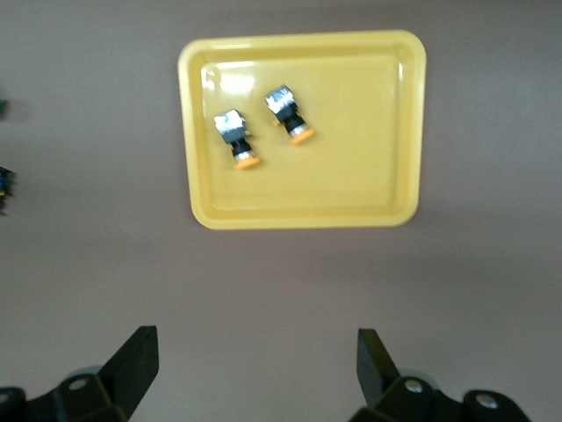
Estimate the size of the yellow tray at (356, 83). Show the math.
True span ~ 33.3 cm
Edge pixels: (184, 133), (421, 127)
Span in pixels = sqrt((421 - 184)**2 + (133 - 127)**2) = 237 px
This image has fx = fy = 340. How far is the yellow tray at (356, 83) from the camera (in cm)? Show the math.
Distance from the camera = focal length * true span / span in pixels = 340 * 33.3 / 237 = 47.8 cm
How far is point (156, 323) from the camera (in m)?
0.58
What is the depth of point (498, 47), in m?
0.46
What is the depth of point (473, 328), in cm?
55.7
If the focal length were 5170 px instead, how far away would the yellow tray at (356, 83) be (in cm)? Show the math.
Distance from the camera = focal length * true span / span in pixels = 5170 * 33.3 / 237 = 726.4 cm
